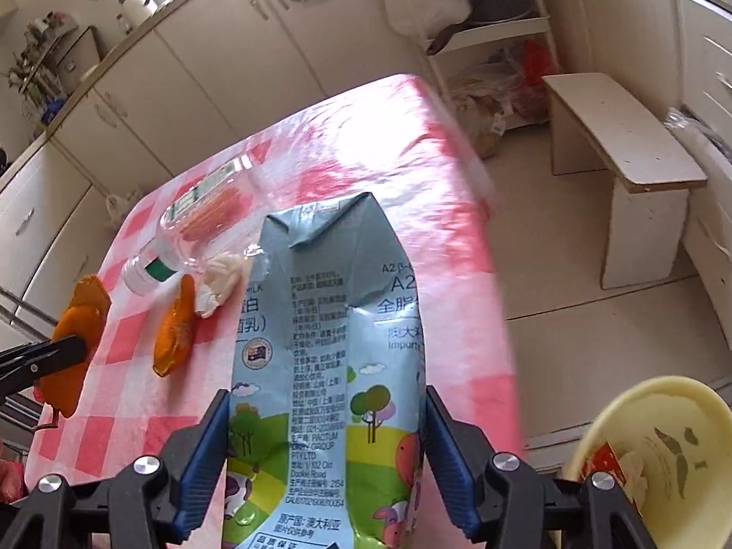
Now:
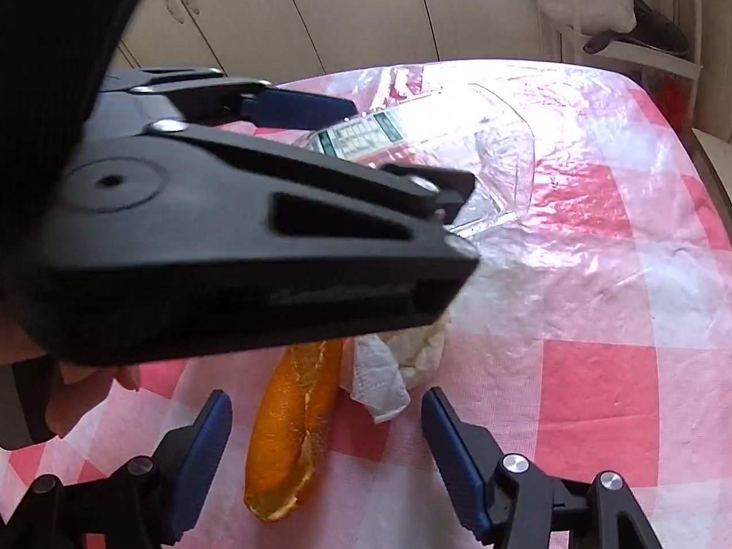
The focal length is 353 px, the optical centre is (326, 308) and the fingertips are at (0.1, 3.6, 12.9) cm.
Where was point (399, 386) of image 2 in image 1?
[212, 300]
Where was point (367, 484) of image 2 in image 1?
[209, 351]
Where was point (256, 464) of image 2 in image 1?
[156, 348]
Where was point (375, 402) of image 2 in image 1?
[202, 308]
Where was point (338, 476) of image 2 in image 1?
[198, 353]
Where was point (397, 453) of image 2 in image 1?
[220, 333]
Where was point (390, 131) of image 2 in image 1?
[195, 196]
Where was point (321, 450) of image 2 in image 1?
[183, 335]
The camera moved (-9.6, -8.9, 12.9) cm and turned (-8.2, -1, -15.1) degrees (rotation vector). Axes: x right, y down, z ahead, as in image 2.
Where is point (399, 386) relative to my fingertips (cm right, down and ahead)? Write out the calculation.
In image 1: (212, 300)
Lens distortion: small
Without the rotation = (212, 300) rotated by (8.2, 1, 15.1) degrees = (229, 220)
Disparity in x = 229 - 399 = -170 px
Pixels from centre = 229 - 326 = -97 px
Depth = (focal length × move right - pixels from centre × move ahead) / disparity = (353 × (-9.6) - (-97) × 12.9) / (-170) = (-3388.8 - (-1251.3)) / (-170) = -2137.5 / (-170) = 12.6 cm
Right of the camera = (x - centre x) × depth / focal length = (399 - 326) × 12.6 / 353 = 2.6 cm
Down from the camera = (y - centre y) × depth / focal length = (386 - 308) × 12.6 / 353 = 2.8 cm
Offset = (right, down, depth) - fingertips = (2.6, 2.8, 12.6) - (0.1, 3.6, 12.9) = (2.5, -0.8, -0.3) cm
Would closing now pinch that exact spot? maybe
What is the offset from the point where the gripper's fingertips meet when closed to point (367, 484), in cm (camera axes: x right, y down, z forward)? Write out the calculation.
In image 1: (209, 351)
Lens distortion: too large to triangulate
Estimated depth ≈ 11.5 cm
Right of the camera ≈ 1.5 cm
Down from the camera ≈ 6.3 cm
Offset = (right, down, depth) - fingertips = (1.5, 6.3, 11.5) - (0.1, 3.6, 12.9) = (1.4, 2.7, -1.4) cm
Would closing now pinch that exact spot? no
